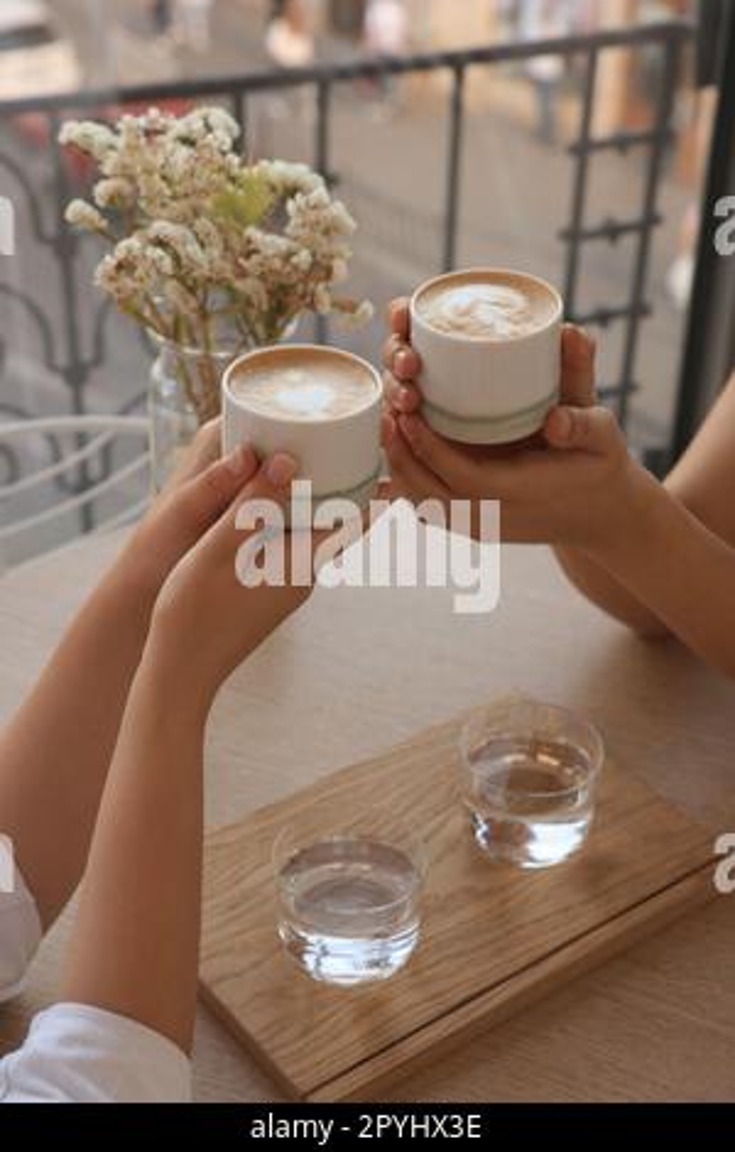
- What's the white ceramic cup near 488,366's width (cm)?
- Approx. 8.9 cm
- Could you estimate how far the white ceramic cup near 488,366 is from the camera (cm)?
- Approx. 127.8 cm
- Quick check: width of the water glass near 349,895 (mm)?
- Approx. 76 mm
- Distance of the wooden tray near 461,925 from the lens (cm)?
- Approx. 134.0 cm
